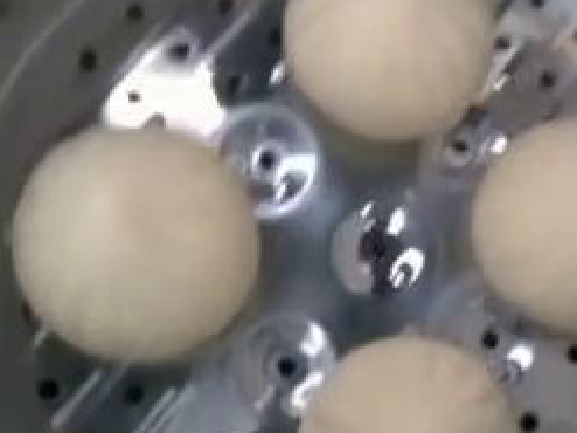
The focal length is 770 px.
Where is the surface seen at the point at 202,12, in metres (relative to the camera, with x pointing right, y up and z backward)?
(-0.031, 0.076, -0.304)

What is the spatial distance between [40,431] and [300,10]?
0.523ft

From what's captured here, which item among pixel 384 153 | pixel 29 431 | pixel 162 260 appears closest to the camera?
pixel 162 260

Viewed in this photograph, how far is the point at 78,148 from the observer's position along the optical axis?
246 millimetres

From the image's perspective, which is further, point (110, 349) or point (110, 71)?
point (110, 71)

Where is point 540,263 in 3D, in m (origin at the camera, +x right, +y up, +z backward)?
(0.082, -0.015, -0.240)

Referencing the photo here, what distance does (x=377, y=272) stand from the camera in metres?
0.274

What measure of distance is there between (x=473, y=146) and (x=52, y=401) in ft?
0.564

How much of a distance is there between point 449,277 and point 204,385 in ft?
0.307

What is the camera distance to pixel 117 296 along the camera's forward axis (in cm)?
23.4

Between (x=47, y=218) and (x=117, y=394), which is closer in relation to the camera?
(x=47, y=218)

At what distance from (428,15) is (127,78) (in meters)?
0.117

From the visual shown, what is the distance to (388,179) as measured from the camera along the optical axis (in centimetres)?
28.4

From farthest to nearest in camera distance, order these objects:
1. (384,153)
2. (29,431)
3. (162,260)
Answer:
1. (384,153)
2. (29,431)
3. (162,260)

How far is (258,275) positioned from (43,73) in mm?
112

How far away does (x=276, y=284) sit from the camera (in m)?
0.274

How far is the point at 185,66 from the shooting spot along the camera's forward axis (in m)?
0.300

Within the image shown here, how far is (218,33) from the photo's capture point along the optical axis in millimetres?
302

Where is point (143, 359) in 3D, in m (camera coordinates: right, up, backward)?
(-0.044, -0.045, -0.249)

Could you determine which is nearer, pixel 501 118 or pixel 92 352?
pixel 92 352

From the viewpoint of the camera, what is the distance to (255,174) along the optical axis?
28.5 centimetres

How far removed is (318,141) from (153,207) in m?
0.079

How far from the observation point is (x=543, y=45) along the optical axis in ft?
0.988
